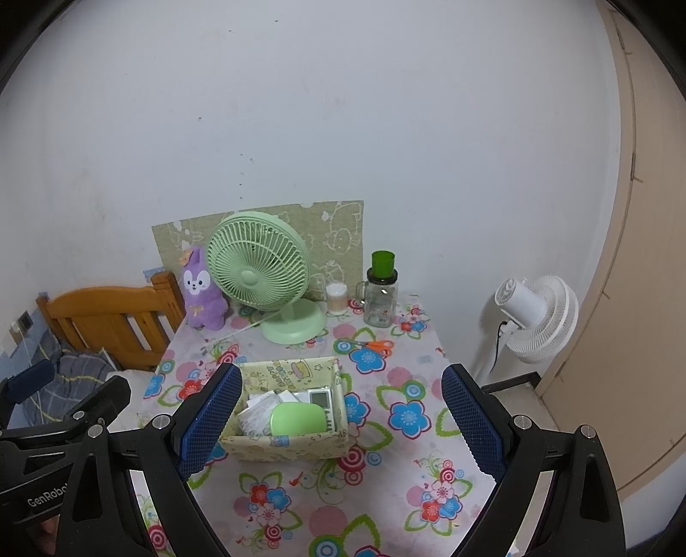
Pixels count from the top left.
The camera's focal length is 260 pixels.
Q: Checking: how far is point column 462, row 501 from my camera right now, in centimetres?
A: That's 28.4 centimeters.
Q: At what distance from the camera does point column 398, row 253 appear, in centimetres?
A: About 71.0 centimeters.
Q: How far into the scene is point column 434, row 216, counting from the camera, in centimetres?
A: Depth: 65.5 centimeters.
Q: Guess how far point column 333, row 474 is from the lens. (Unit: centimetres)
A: The depth is 35.3 centimeters.
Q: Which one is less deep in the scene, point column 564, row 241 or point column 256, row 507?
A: Point column 256, row 507 is closest.
